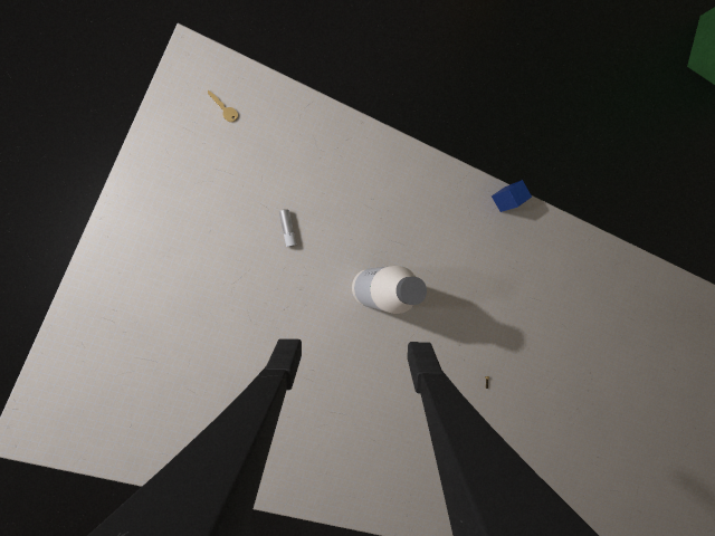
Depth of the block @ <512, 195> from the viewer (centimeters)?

55.2 centimeters

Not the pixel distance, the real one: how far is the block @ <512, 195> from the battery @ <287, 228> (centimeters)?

33.8 centimeters

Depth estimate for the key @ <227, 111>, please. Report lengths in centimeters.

49.2 centimeters

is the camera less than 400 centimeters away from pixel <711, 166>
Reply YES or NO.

YES

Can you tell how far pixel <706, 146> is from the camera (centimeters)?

202.7 centimeters

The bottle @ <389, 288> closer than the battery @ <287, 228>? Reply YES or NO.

YES

